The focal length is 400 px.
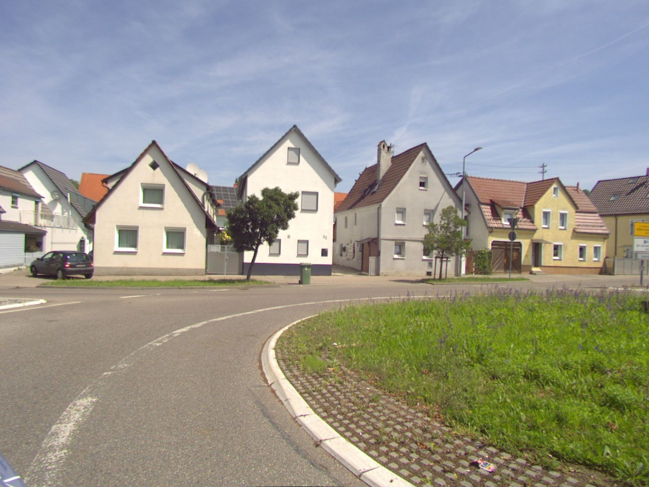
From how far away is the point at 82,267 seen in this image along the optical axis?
20.1 meters

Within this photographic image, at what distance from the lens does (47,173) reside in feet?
106

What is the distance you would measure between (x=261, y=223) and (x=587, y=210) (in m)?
30.8

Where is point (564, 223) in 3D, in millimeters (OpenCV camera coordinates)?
(19370, -1604, 34057)

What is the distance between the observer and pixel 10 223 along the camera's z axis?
25206mm

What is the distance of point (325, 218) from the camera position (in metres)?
25.6

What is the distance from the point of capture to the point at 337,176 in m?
25.6

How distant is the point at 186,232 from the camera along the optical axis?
23.3 metres

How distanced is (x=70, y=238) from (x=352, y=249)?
2185 cm

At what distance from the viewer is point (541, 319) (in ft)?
20.2

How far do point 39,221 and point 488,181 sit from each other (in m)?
35.3

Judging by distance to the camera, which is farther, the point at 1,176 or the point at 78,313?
the point at 1,176

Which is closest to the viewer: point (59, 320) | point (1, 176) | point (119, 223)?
point (59, 320)

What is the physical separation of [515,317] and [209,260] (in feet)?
65.6

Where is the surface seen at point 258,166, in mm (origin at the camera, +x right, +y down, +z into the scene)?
(-4074, -4605, 24656)

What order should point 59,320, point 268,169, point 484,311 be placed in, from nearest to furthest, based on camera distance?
point 484,311
point 59,320
point 268,169

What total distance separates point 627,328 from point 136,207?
2272 centimetres

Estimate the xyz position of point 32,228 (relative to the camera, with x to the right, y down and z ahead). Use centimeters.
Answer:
(-1984, -101, 2634)

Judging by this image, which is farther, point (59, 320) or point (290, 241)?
point (290, 241)

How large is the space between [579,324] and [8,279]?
23.7 m

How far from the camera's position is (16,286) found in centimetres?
1645

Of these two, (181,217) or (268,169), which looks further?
(268,169)

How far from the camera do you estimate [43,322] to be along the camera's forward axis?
8.58 meters
